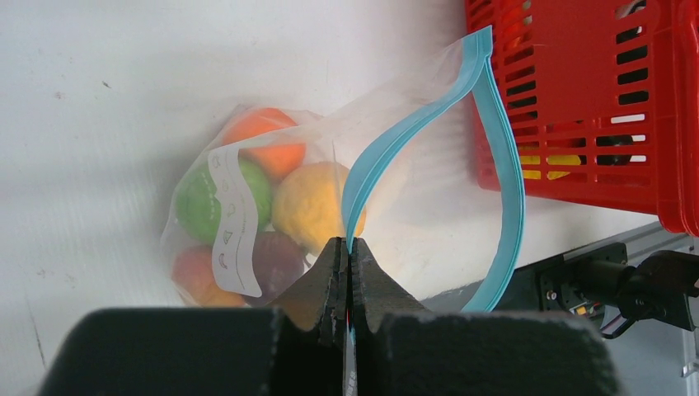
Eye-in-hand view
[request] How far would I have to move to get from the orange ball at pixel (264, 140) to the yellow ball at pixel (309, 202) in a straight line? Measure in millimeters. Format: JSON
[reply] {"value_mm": 69}
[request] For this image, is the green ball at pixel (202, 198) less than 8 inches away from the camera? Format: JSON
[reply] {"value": false}
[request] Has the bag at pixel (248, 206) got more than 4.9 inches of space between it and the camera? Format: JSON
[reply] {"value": true}
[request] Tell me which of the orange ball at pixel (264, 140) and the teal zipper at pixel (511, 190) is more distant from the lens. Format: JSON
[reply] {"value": "orange ball"}
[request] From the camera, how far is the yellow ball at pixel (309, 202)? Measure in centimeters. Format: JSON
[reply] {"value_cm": 27}
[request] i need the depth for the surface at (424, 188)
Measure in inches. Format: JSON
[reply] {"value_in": 17}
